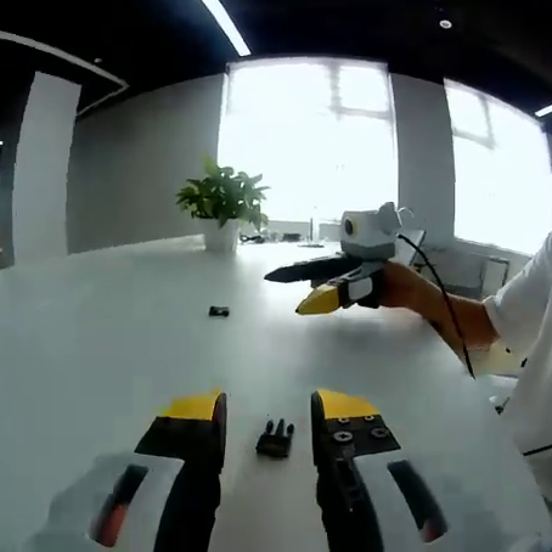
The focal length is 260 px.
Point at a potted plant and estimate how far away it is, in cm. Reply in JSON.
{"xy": [226, 198], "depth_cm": 93.8}
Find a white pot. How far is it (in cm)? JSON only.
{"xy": [220, 241], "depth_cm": 97.1}
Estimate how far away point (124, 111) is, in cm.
244.5
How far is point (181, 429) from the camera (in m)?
0.074
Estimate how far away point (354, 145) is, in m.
2.107
